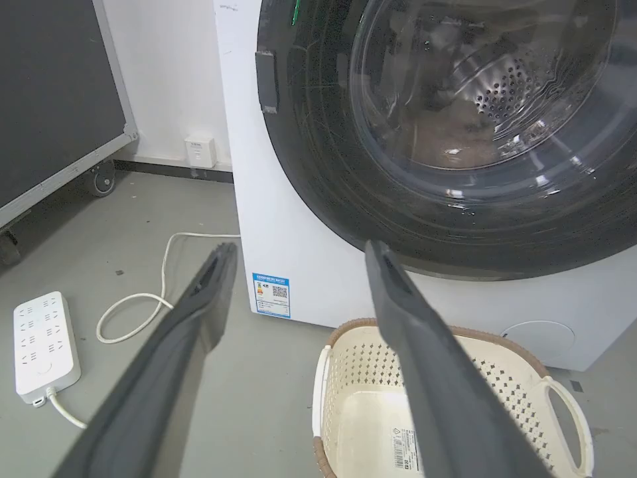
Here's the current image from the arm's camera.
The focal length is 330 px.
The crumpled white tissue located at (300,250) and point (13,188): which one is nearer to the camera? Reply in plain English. I can't tell, because I don't see any crumpled white tissue.
Between point (634,76) and point (7,221), how much farther out is the latter, in mm? Reply in plain English. It's 384 mm farther away.
Would point (464,293) be more than 260 mm from the camera in this shot? True or false? True
